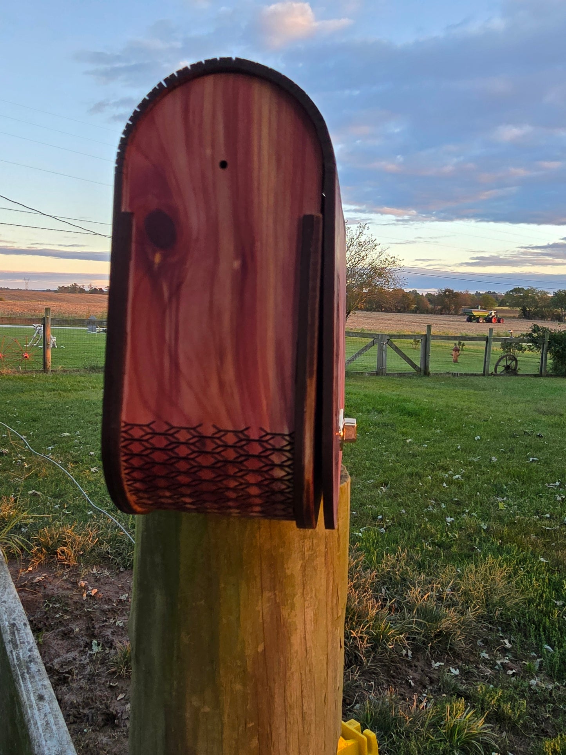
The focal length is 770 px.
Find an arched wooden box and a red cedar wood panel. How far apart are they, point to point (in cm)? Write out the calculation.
Arched wooden box: at (227, 299), depth ≈ 47.9 cm
Red cedar wood panel: at (148, 312), depth ≈ 48.2 cm
Gap across the image ≈ 5.0 cm
Depth gap = 48.2 − 47.9 = 0.3 cm
Straight-line distance = √(gap across the image² + depth gap²) = √(5.0² + 0.3²) = 5.0 cm
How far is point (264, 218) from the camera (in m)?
0.48
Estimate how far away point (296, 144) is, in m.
0.48
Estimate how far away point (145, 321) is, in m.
0.48
